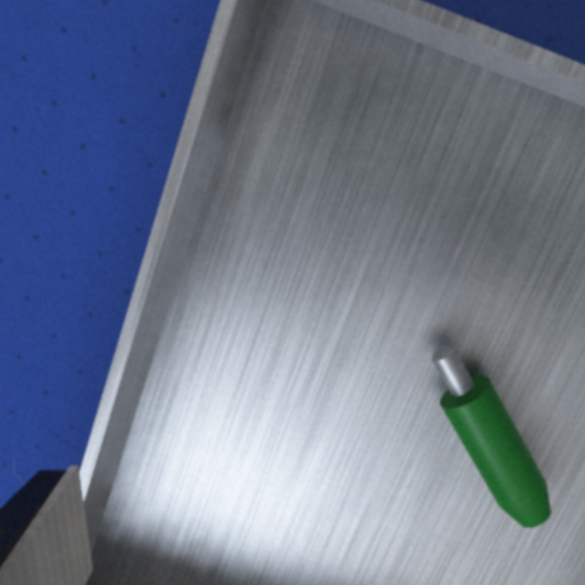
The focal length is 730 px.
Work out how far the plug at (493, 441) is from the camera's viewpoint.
15 cm.
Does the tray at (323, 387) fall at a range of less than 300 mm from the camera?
Yes.
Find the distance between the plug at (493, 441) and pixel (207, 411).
6 cm.
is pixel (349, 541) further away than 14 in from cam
No.
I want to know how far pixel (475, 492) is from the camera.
17 cm.
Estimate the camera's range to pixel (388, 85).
15 cm.
